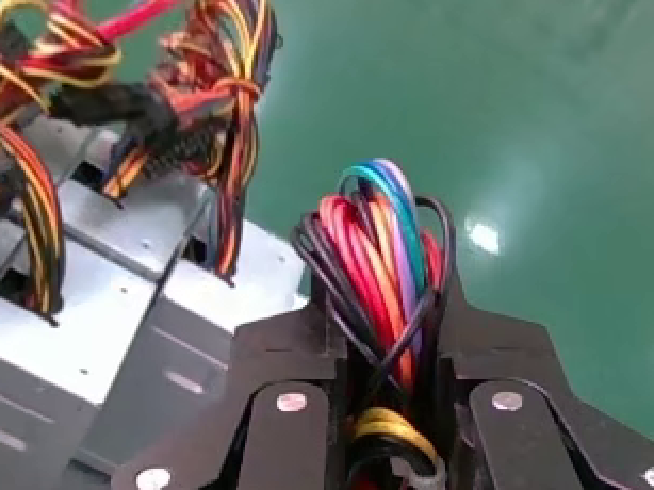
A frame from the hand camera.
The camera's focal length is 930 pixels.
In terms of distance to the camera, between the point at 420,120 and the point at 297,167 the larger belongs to the point at 420,120.
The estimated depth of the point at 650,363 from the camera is 2.6 meters.
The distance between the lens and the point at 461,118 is 2.9 meters.
